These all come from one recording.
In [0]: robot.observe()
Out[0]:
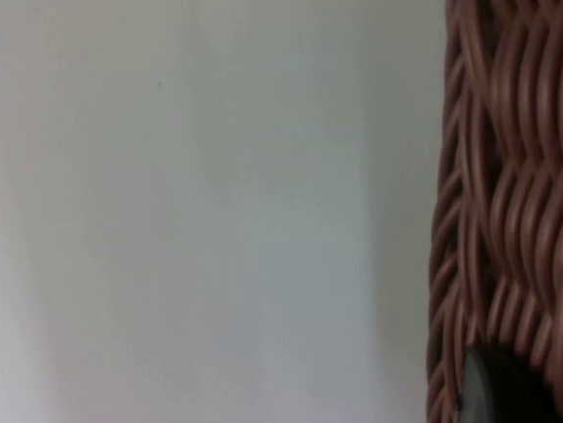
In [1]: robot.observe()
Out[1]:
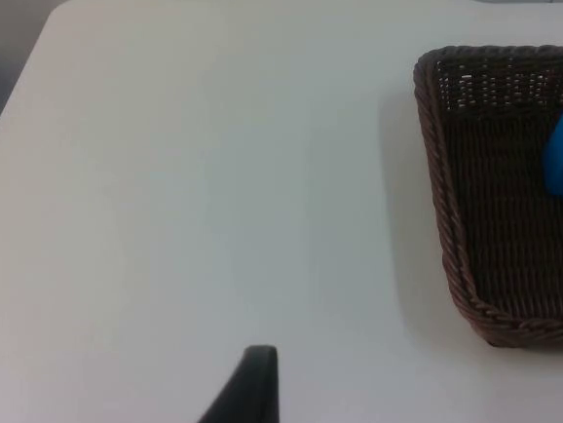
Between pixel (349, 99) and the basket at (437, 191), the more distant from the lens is pixel (349, 99).
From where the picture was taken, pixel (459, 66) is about 0.54 metres away.
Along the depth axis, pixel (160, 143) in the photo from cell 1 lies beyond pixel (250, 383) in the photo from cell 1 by 0.45 metres.
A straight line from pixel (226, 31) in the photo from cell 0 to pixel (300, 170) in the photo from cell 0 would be 0.07 metres long.
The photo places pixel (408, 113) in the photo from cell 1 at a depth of 0.59 metres.
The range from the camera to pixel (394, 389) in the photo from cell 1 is 0.41 metres.
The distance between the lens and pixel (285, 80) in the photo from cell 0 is 0.25 metres.
